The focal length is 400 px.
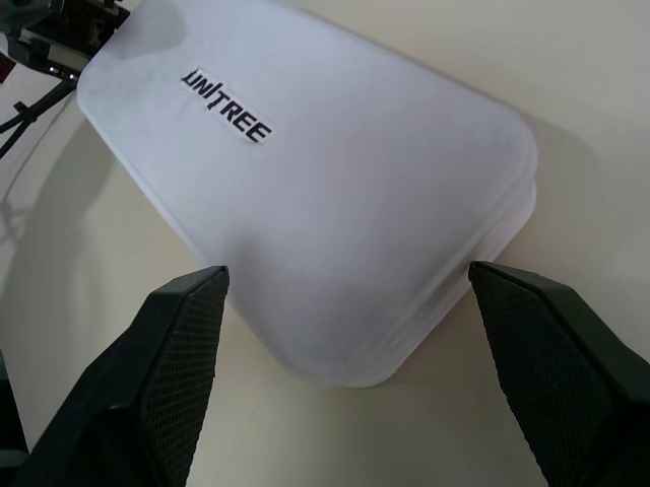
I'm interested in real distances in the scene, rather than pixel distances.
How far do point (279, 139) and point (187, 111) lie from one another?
49 millimetres

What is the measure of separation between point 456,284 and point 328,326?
33 mm

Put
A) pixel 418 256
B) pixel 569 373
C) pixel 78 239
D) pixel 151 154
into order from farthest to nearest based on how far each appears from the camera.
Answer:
1. pixel 78 239
2. pixel 151 154
3. pixel 418 256
4. pixel 569 373

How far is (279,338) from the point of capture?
0.322 ft

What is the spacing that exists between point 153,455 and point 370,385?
0.178 ft

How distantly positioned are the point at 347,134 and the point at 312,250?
0.115 feet

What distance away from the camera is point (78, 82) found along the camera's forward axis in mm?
194

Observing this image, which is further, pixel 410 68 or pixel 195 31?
pixel 195 31

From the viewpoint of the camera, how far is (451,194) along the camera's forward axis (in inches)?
3.68

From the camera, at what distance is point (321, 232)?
102 millimetres

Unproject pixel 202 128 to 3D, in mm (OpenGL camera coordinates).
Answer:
(-41, 40, -140)

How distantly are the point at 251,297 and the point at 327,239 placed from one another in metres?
0.026

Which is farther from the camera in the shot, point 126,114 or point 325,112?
point 126,114

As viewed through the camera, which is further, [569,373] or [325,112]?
[325,112]

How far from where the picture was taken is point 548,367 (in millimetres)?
68

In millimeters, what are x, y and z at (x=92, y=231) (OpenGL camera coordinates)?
(-128, 6, -225)

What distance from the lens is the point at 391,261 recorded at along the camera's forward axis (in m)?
0.093

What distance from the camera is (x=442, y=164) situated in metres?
0.096

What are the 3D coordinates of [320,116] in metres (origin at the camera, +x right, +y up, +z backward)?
(0.000, 0.038, -0.119)

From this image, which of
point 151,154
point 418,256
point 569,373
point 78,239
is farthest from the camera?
point 78,239

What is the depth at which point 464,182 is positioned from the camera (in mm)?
94

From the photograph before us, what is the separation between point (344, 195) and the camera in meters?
0.103

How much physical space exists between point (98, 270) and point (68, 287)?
2.6 cm
